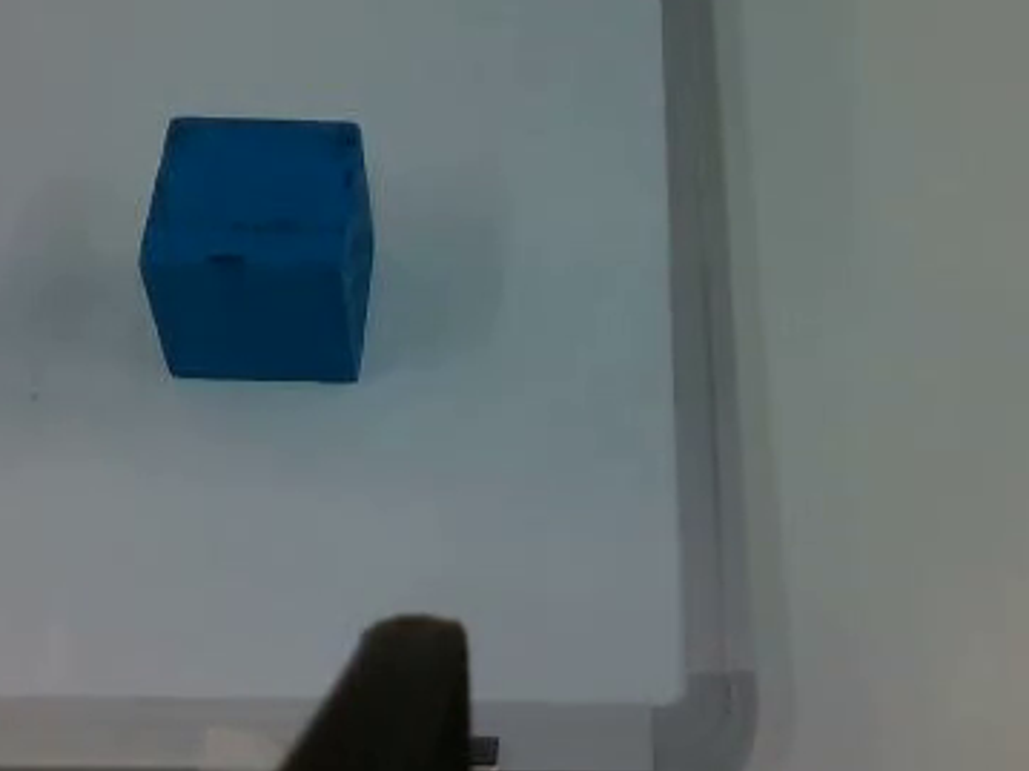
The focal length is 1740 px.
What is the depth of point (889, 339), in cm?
47.1
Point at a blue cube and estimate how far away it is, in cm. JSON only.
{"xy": [256, 250], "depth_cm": 41.9}
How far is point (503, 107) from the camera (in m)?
0.52
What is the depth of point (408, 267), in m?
0.48
